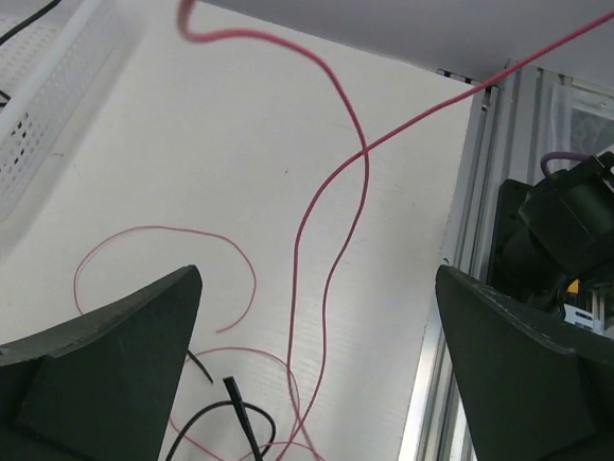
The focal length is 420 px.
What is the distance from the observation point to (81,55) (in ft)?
1.412

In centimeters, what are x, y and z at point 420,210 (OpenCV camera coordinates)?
(12.2, -2.1, 44.4)

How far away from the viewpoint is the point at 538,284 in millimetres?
375

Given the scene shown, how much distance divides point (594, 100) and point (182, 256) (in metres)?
0.555

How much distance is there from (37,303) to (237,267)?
176 millimetres

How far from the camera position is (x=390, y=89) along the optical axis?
521 mm

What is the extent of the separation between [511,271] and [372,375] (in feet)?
0.547

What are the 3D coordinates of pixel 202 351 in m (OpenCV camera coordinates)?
(-0.091, 0.104, 0.363)

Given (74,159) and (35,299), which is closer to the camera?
(35,299)

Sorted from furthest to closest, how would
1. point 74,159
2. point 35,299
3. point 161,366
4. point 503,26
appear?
point 503,26 > point 74,159 > point 35,299 > point 161,366

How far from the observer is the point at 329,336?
37.7cm

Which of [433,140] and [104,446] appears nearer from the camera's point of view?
[104,446]

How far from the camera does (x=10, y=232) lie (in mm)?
400

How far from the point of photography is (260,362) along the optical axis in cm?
36.2

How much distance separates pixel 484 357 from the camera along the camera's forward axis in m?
0.103

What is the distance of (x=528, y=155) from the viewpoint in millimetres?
492

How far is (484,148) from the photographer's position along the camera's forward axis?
1.627ft

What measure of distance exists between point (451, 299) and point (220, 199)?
1.103 ft

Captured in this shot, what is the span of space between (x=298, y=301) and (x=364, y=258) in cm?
7.9

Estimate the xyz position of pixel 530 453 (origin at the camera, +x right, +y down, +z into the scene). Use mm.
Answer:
(44, 44, 80)

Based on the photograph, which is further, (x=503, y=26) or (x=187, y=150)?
(x=503, y=26)

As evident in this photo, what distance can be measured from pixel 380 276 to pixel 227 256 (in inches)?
5.90

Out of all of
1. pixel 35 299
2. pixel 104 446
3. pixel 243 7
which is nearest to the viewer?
pixel 104 446
